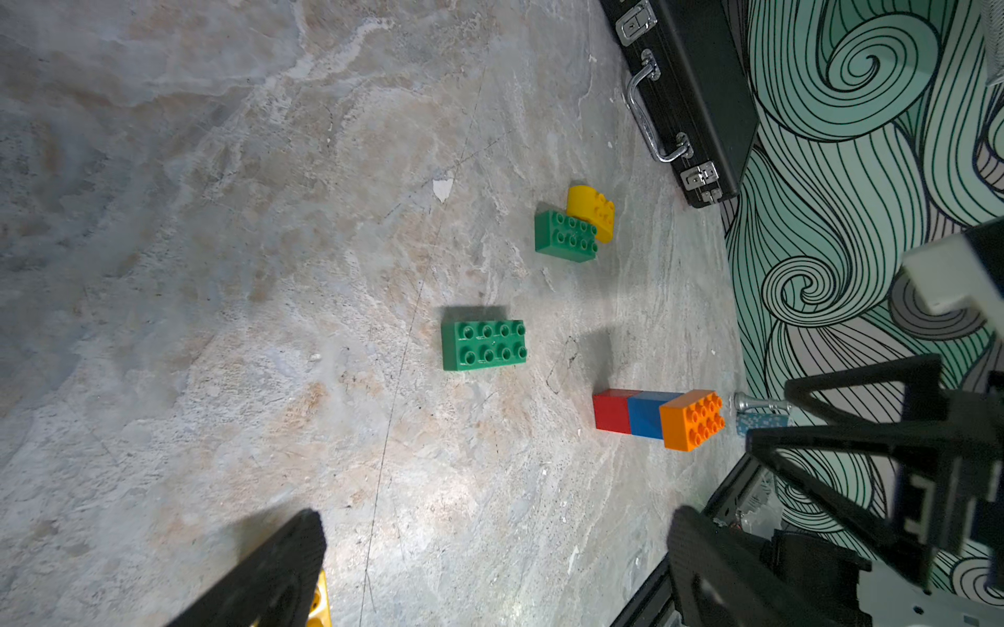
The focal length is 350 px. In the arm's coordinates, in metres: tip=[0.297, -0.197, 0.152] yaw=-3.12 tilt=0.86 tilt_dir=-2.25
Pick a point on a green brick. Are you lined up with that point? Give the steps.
Green brick: at (479, 345)
Going straight down, the gripper lands at: (348, 442)
Error right in the picture ≈ 0.080 m
Error up in the picture ≈ 0.057 m
Picture right, in the arm's axes = (cos(yaw), sin(yaw)) = (cos(-3.12), sin(-3.12)) = (-1.000, -0.022)
Picture up, in the arm's axes = (-sin(yaw), cos(yaw)) = (0.022, -1.000)
Move = error right × picture right + error up × picture up = 0.080 × (-1.000, -0.022) + 0.057 × (0.022, -1.000) = (-0.079, -0.059) m
New position = tip + move = (0.297, -0.197) + (-0.079, -0.059) = (0.218, -0.256) m
Distance to move = √((-0.079)² + (-0.059)²) = 0.099 m
Lined up (within 0.02 m)? 0.099 ≥ 0.02, so no
